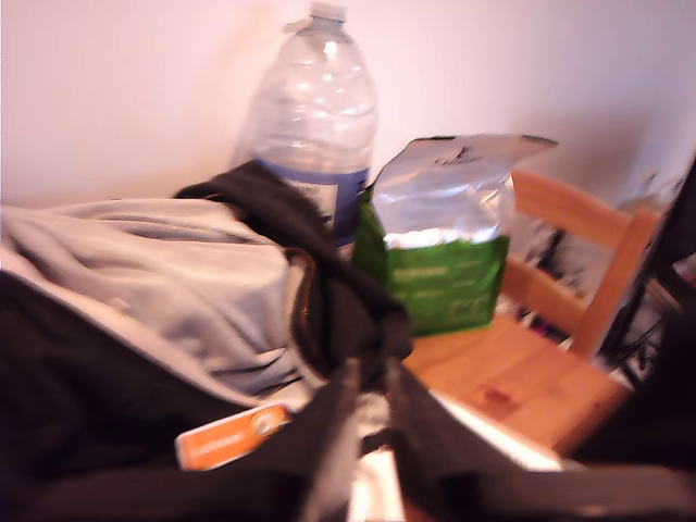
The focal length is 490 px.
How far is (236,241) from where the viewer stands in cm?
49.7

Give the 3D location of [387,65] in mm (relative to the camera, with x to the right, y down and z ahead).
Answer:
(46, -288, 706)

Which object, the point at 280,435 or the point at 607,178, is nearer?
the point at 280,435

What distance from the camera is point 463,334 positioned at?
57.7 centimetres

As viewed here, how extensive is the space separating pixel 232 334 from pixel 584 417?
0.33 metres

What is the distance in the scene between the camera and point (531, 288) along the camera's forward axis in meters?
0.64

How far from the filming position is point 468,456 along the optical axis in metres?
0.08

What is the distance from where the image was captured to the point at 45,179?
0.52m

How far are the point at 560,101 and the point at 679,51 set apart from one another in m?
0.52

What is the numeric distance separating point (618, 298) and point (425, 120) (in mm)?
399

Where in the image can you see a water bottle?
(310, 121)

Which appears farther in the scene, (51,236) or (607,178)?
(607,178)

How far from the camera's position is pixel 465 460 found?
0.08 m

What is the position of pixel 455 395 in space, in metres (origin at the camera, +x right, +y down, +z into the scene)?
(0.098, 0.126, 0.483)

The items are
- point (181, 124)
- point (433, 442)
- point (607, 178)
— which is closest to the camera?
point (433, 442)

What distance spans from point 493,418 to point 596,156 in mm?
987

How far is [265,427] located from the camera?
0.43m

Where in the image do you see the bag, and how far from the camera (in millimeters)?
(76, 371), 337 millimeters

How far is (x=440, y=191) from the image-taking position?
538 millimetres
